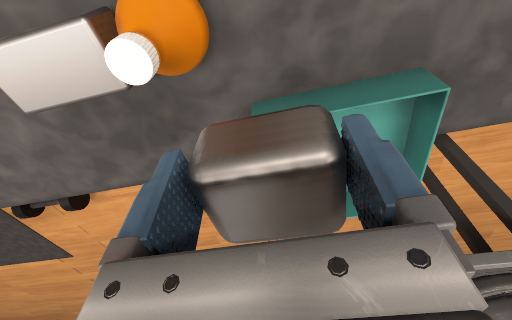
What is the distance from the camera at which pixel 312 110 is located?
0.411 feet

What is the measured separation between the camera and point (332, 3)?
23.5cm

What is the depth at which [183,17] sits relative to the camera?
21.2 cm

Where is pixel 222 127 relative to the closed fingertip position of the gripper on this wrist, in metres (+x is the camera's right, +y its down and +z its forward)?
(-0.023, -0.018, 0.003)

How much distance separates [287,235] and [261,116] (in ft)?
0.228

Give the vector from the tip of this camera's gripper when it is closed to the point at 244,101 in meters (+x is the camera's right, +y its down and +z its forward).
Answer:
(-0.019, -0.074, 0.175)

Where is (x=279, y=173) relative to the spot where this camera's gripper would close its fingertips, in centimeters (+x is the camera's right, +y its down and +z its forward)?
(0.6, 0.6, -2.3)

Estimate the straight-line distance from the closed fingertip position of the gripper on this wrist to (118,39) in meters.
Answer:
0.133

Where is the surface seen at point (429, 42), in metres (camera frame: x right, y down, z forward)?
(0.185, -0.125, 0.258)

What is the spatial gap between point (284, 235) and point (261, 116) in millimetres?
69

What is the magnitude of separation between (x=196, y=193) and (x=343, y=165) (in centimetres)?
7.1

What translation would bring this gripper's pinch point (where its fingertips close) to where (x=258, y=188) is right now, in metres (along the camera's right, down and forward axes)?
(-0.004, 0.013, -0.017)

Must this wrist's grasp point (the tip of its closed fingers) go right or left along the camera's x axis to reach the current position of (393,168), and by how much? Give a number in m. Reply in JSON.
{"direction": "right", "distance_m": 0.042}

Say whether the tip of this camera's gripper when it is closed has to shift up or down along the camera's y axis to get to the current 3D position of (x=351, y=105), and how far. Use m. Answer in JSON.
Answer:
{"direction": "up", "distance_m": 0.057}

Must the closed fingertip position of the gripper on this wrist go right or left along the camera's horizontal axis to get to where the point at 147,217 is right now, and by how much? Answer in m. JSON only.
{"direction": "left", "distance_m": 0.047}

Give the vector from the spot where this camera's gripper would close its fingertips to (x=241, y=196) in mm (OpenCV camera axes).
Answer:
(-12, 17, -13)

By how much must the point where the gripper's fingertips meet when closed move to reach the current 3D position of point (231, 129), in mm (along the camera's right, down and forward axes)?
(-18, -17, -1)

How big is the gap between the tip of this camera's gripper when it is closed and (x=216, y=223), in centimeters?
4.5

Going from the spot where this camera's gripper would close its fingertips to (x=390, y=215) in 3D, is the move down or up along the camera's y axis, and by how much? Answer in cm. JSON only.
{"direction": "down", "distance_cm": 1.7}

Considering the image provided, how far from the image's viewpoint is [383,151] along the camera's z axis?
0.089 metres
